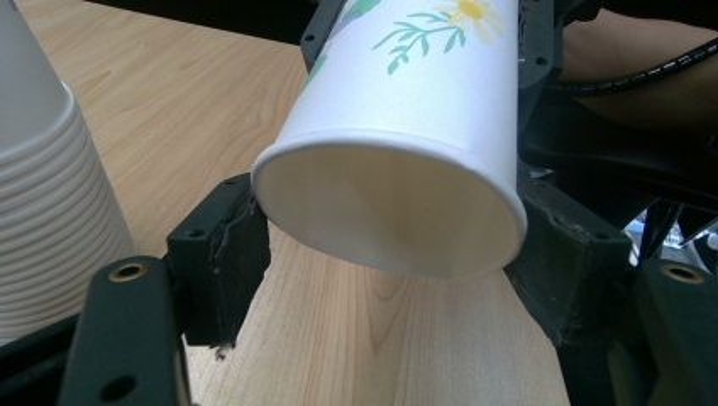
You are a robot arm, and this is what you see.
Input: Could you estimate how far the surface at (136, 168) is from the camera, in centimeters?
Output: Approx. 25.9 centimeters.
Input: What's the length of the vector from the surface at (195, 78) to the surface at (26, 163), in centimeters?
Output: Approx. 27.2 centimeters.
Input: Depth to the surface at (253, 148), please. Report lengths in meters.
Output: Approx. 0.296 meters.
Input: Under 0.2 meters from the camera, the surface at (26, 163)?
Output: Yes.
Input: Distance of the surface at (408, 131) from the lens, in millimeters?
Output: Approx. 65 millimeters.
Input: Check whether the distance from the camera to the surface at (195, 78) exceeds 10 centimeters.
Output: Yes.
